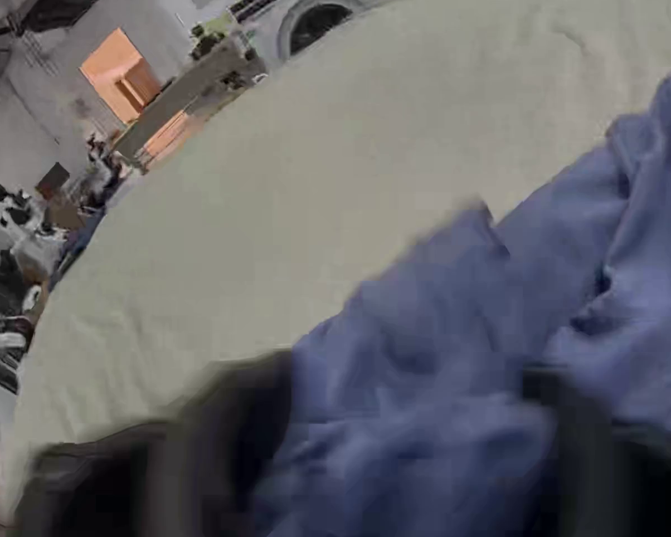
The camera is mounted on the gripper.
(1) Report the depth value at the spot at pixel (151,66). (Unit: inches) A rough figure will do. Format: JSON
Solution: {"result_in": 171}
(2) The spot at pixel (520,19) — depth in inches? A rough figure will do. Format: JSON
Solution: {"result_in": 10}
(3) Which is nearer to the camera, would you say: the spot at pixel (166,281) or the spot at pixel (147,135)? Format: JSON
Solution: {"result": "spot at pixel (166,281)"}
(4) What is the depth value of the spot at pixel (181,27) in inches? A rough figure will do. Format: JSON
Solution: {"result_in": 169}
